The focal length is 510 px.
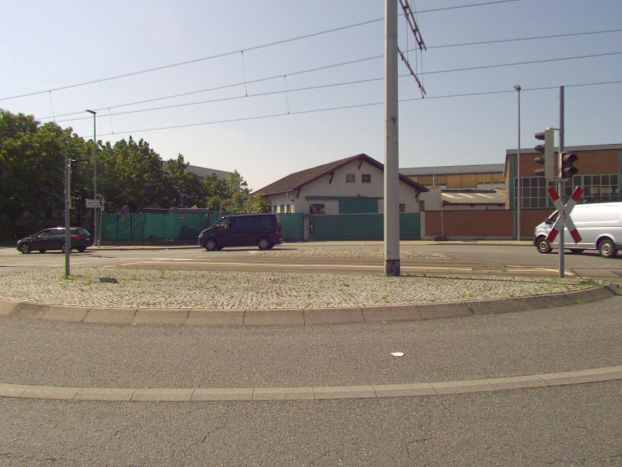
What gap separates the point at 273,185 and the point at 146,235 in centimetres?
2787

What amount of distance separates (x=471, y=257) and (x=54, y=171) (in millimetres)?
38598

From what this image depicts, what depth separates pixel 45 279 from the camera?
1124 cm

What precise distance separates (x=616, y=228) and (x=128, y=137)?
54636 millimetres

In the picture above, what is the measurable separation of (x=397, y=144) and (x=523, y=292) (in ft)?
17.1

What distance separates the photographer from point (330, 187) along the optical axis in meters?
47.0

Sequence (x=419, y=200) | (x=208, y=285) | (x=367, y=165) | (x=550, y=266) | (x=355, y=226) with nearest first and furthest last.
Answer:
1. (x=208, y=285)
2. (x=550, y=266)
3. (x=355, y=226)
4. (x=367, y=165)
5. (x=419, y=200)

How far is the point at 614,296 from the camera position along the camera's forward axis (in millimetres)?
8961

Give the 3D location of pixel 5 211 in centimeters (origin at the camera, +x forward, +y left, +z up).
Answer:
(4387, 2762, 190)

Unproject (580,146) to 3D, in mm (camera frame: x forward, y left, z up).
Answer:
(32559, -16708, 5300)

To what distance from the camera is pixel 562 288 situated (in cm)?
853

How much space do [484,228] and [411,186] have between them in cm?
1758

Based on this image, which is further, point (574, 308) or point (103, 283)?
point (103, 283)

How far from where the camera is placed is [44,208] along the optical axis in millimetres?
45942

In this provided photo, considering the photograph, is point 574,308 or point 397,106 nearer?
point 574,308

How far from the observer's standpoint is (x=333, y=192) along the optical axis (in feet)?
155

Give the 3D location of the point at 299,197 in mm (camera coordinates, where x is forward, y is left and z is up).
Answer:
(45999, 1156, 3193)

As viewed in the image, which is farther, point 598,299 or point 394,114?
point 394,114

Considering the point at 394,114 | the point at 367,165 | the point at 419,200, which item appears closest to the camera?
the point at 394,114

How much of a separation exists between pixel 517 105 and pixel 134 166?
129ft

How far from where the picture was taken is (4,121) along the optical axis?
43.2 metres

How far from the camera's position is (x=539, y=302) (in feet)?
25.2

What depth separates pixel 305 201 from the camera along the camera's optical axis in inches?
1818
